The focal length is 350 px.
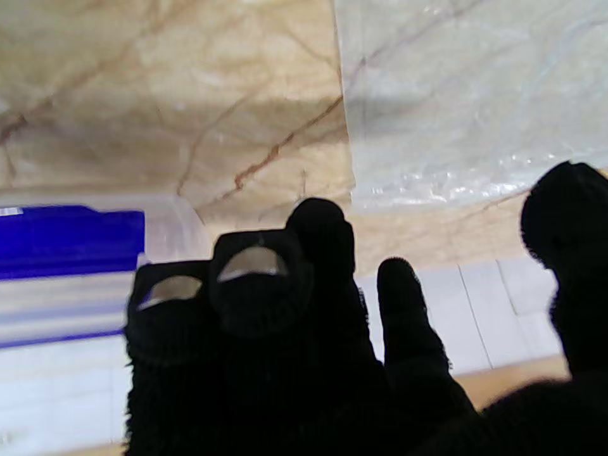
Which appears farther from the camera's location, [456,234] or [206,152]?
[456,234]

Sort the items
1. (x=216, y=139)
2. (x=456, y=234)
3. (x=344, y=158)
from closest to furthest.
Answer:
(x=216, y=139)
(x=344, y=158)
(x=456, y=234)

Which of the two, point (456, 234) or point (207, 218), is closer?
point (207, 218)

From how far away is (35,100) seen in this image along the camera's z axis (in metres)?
0.129

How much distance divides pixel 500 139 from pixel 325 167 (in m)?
0.095

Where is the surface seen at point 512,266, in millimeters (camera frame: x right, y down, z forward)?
(258, 48, 405)

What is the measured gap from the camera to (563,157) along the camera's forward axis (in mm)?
199

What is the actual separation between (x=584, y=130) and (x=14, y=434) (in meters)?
0.537

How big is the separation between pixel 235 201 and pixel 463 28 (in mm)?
142

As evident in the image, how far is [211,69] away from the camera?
0.124 m

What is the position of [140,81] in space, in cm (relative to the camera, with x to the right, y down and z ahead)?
(-5.6, -5.1, 12.6)

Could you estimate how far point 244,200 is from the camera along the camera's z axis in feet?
0.675

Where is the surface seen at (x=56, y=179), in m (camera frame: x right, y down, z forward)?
(-0.114, -0.023, 0.171)

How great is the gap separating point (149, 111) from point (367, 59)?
85 millimetres

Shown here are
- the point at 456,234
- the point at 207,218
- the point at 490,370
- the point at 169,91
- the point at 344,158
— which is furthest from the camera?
the point at 490,370

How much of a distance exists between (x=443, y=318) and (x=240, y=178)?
0.309 m

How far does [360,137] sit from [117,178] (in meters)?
0.118

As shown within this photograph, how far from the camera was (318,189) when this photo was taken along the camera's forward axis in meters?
0.205

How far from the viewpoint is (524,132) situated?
6.80 inches

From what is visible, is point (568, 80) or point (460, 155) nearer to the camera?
point (568, 80)

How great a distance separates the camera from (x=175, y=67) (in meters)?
0.122

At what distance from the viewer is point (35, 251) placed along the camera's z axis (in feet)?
0.489

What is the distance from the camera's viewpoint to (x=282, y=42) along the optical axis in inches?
4.56
